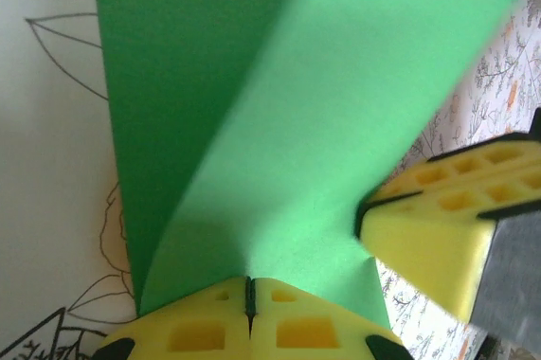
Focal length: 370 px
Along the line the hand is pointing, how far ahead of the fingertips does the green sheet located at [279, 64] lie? Estimated 1.5 cm.
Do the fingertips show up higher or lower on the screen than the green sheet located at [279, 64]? In the shot, the fingertips appear lower than the green sheet located at [279, 64].
